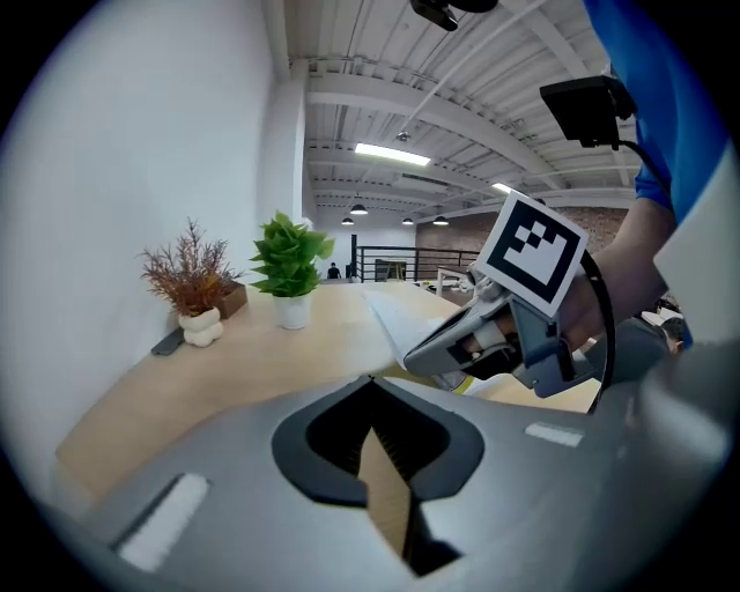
**Question:** Is the spot at pixel (253, 252) nearer to the camera than the spot at pixel (363, 357), or the other way round?
**Answer:** the spot at pixel (363, 357)

**Question:** The spot at pixel (397, 291) or the spot at pixel (520, 209): which one is farther away from the camera?
**Answer:** the spot at pixel (397, 291)

**Question:** Quick check: how far is the spot at pixel (397, 291) from the spot at pixel (343, 353), in m?
**Answer:** 0.538 metres

**Question:** Say the depth of the spot at pixel (304, 309). (Unit: m)
**Answer:** 0.453 metres

**Question:** When you look at this picture and think about how far things are from the camera, which would you say is nearer, the spot at pixel (228, 310) or the spot at pixel (343, 353)?
**Answer:** the spot at pixel (343, 353)

**Question:** How long would a straight line from the spot at pixel (253, 252) to the spot at pixel (228, 310) be, in m?
**Answer:** 0.777 metres

**Question:** Based on this photo, what's the distance between the spot at pixel (520, 209) and the spot at pixel (363, 357), in m?
**Answer:** 0.343 metres

